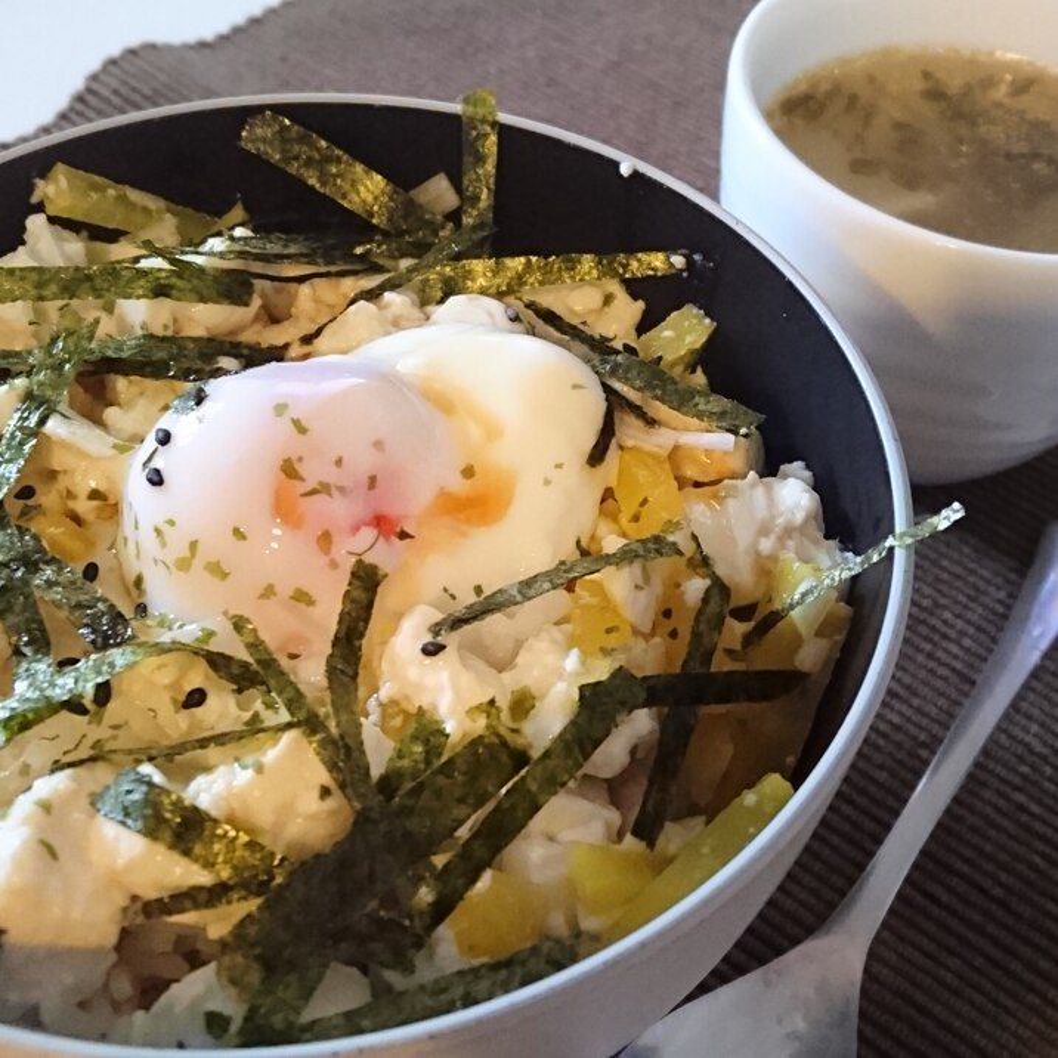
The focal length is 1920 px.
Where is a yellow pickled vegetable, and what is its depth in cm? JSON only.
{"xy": [705, 853], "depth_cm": 21.6}
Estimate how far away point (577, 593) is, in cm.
24.8
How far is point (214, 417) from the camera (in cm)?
24.6
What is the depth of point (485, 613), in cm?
23.8
